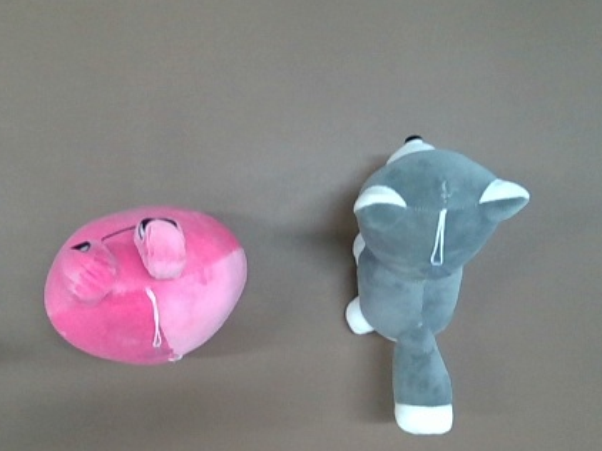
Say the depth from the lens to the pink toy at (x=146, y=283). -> I'd say 442 mm.
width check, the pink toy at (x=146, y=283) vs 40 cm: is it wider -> No.
